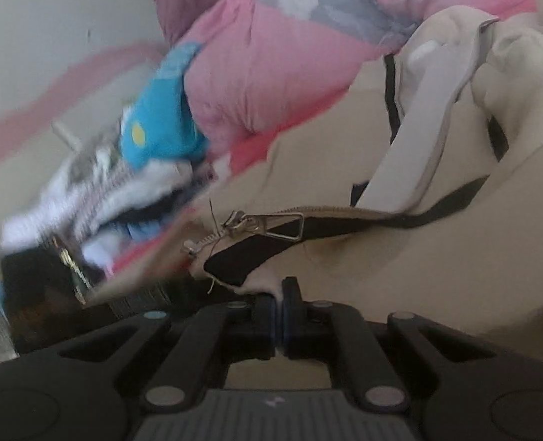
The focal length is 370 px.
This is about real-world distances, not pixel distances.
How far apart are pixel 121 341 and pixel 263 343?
3.6cm

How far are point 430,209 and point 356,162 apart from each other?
0.521 feet

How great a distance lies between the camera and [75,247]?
66.7cm

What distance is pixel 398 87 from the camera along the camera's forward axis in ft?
1.531

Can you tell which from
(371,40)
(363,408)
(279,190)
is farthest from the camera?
(371,40)

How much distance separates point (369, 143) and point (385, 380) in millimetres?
382

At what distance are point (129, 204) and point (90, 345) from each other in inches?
26.61

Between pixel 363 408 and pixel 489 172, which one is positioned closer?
pixel 363 408

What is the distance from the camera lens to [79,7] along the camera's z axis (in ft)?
4.903

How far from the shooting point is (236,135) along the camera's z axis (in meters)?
0.798

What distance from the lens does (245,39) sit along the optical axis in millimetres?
679

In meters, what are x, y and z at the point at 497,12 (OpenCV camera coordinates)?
(0.361, -0.328, 0.443)

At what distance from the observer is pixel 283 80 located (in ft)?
2.101

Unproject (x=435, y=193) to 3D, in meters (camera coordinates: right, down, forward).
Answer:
(0.123, -0.019, 0.259)

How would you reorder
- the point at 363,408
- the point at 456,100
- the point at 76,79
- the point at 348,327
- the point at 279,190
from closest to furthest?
the point at 363,408
the point at 348,327
the point at 456,100
the point at 279,190
the point at 76,79

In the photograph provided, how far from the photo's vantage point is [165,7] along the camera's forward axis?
1050mm

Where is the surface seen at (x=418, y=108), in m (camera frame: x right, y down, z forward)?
(0.163, -0.123, 0.377)

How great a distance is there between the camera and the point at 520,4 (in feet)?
1.376

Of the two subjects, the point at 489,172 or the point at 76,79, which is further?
the point at 76,79

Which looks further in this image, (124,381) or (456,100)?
(456,100)

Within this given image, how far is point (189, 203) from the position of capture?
72.6 centimetres

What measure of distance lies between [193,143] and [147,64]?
1.145 metres

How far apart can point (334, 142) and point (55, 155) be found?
1.183 meters
